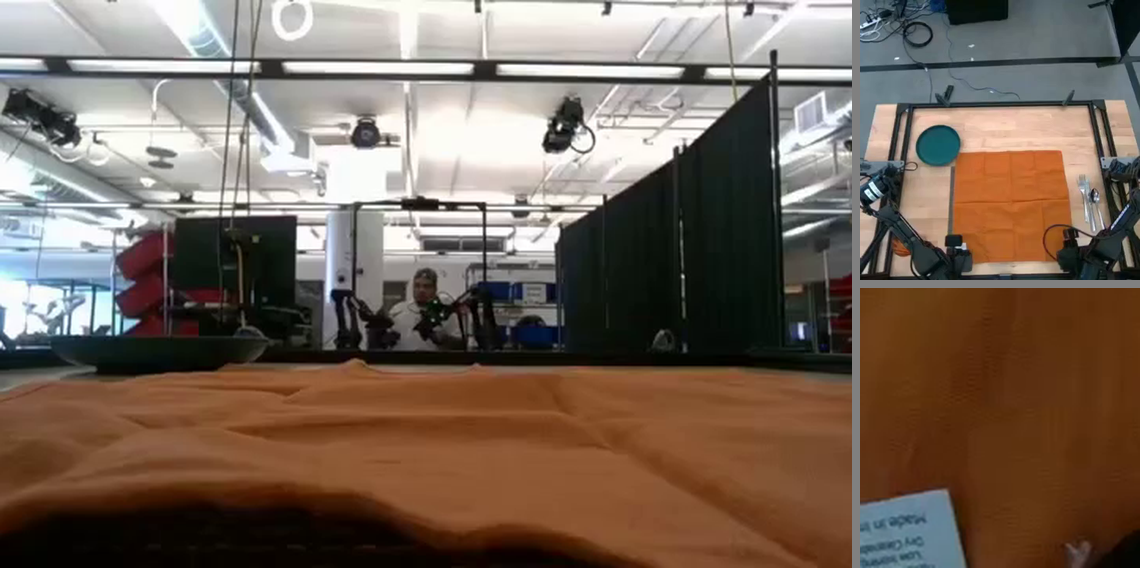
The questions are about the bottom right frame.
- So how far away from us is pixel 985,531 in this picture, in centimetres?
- 10.6 centimetres
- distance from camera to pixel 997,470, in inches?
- 4.2 inches
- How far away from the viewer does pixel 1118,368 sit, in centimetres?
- 9.8 centimetres
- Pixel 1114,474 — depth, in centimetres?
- 9.9 centimetres
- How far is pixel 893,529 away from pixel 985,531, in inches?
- 0.6 inches
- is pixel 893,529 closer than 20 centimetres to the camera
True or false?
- true
